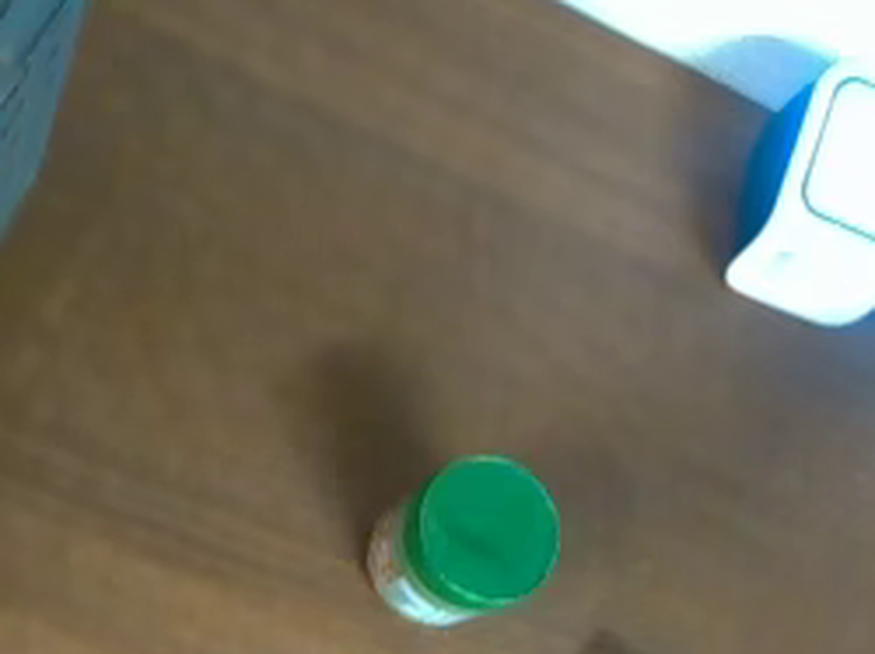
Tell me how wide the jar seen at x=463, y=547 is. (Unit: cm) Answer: 6.3
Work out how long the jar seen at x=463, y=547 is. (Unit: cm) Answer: 9.3
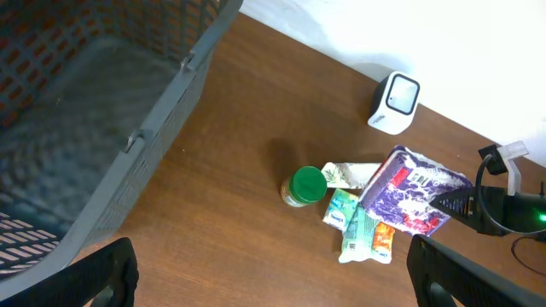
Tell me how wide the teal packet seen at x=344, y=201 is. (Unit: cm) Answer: 5.1
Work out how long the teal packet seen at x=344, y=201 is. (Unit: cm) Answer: 7.5
